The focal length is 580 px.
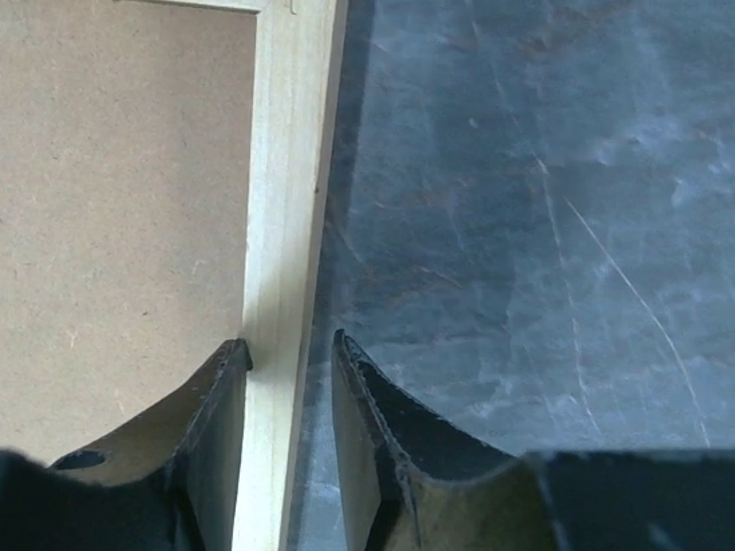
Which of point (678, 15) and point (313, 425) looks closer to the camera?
point (678, 15)

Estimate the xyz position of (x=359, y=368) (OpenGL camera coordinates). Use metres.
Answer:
(-0.002, -0.019, -0.117)

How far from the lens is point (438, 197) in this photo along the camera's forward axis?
0.14 meters

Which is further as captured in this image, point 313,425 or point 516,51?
point 313,425

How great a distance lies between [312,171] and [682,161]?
78mm

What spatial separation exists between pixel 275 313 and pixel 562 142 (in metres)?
0.08

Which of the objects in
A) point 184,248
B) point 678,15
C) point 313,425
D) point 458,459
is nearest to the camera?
point 458,459

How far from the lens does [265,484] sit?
7.18 inches

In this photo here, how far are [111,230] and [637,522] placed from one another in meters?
0.15

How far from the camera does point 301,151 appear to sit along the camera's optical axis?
137mm

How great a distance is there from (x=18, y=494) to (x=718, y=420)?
16.4 cm

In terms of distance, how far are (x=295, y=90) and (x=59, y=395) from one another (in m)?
0.12

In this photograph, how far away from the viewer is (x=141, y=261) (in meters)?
0.15

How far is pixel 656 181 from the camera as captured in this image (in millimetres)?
131

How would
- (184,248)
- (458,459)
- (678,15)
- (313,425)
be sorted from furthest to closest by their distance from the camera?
(313,425)
(184,248)
(678,15)
(458,459)

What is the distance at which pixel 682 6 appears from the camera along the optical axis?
0.382 feet

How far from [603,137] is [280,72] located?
2.78 inches

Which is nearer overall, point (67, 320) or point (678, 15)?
point (678, 15)

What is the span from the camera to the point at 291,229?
145mm

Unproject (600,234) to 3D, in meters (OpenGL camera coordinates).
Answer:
(0.051, 0.009, -0.137)

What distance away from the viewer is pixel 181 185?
0.471 ft

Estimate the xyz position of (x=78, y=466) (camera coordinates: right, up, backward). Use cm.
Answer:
(-3.6, -2.3, -6.7)

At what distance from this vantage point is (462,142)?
13.2cm
